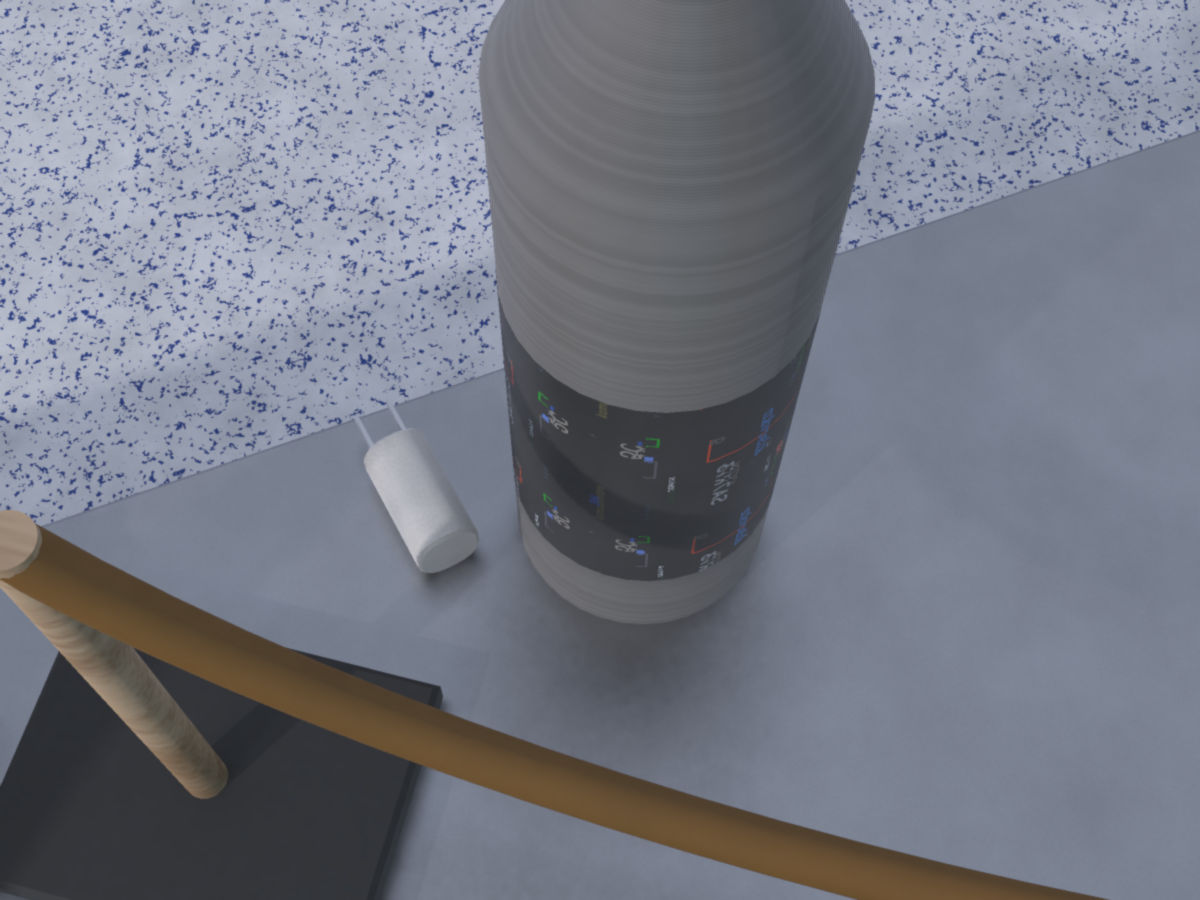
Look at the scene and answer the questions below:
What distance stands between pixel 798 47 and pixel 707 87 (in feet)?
0.070

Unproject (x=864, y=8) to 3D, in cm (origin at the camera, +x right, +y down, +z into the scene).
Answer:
(25.7, -42.9, 148.7)

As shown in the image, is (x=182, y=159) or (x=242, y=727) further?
(x=182, y=159)

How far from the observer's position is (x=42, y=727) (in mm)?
494

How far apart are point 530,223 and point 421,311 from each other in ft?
3.282

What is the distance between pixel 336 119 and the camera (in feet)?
4.659

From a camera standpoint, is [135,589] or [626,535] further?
[626,535]

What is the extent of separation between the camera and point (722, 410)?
0.394m

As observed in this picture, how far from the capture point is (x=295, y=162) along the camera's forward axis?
1.397 m

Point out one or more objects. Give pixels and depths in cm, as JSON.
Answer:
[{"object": "charger", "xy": [419, 497], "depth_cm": 52.0}]

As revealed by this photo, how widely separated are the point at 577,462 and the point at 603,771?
0.299ft

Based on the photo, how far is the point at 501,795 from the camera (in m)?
0.501

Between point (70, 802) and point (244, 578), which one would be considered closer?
point (70, 802)

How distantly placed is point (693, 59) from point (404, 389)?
1013 millimetres

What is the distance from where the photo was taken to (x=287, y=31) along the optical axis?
4.812 feet

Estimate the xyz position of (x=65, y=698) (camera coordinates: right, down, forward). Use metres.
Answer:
(-0.174, 0.081, 0.498)

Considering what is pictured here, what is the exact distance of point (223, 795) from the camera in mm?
485

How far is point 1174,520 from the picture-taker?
0.547 metres
